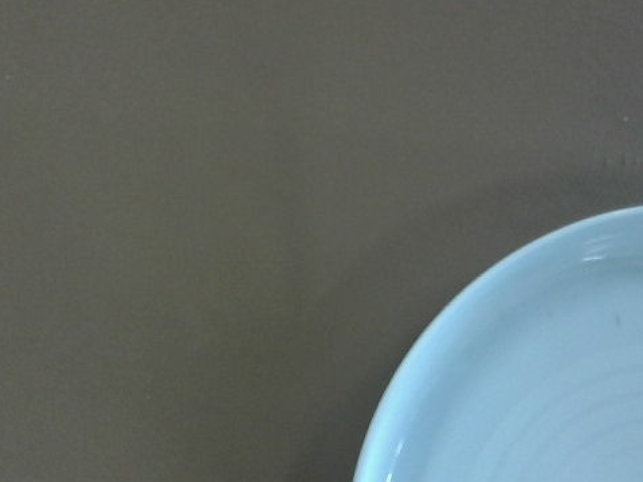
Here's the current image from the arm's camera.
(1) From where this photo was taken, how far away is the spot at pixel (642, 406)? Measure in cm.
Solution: 18.0 cm
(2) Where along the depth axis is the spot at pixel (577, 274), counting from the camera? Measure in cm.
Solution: 18.0 cm
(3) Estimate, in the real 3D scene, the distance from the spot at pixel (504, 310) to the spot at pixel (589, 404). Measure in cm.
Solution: 3.7 cm
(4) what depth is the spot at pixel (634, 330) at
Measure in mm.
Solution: 182 mm
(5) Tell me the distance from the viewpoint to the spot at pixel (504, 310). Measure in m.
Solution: 0.178 m
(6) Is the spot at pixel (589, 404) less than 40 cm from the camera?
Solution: yes
